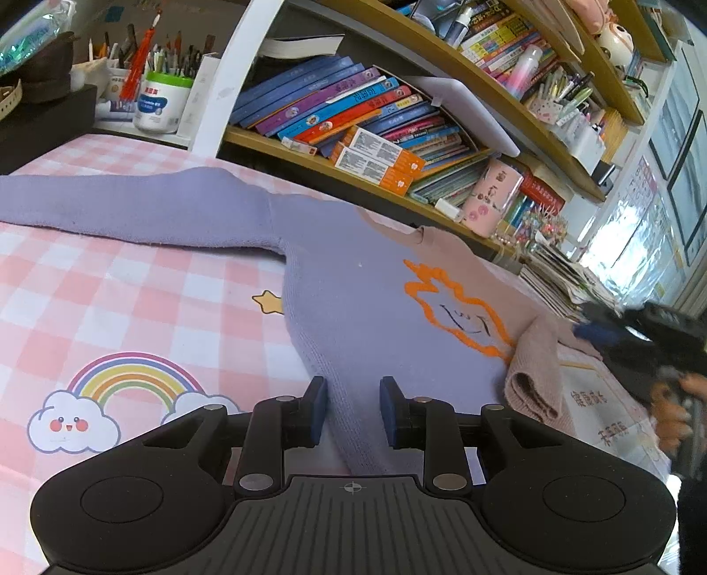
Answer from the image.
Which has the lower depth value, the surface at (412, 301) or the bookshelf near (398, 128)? The surface at (412, 301)
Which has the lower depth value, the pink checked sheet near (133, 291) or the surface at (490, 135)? The pink checked sheet near (133, 291)
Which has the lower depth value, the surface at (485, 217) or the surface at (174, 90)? The surface at (174, 90)
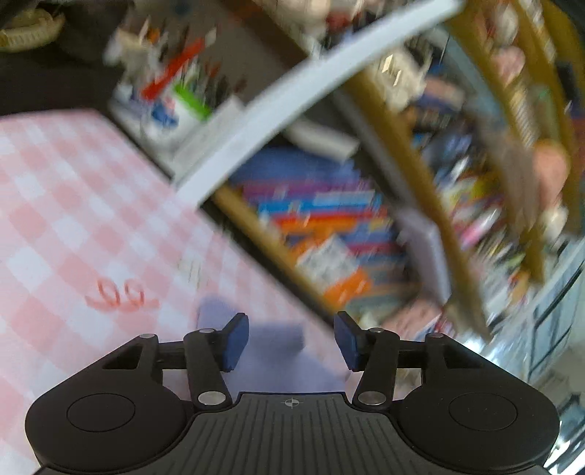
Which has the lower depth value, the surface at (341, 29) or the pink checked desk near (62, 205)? The pink checked desk near (62, 205)
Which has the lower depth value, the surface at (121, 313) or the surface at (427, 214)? The surface at (121, 313)
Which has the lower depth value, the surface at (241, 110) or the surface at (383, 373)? The surface at (383, 373)
